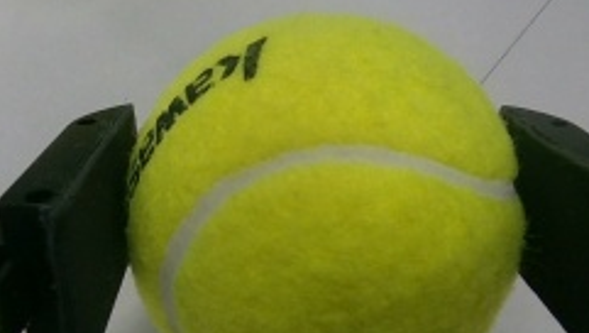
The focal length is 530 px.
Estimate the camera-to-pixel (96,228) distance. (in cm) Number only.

8.5

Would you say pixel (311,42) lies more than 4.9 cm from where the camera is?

Yes

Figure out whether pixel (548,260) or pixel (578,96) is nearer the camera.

pixel (548,260)

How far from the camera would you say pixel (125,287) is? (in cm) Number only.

13.1

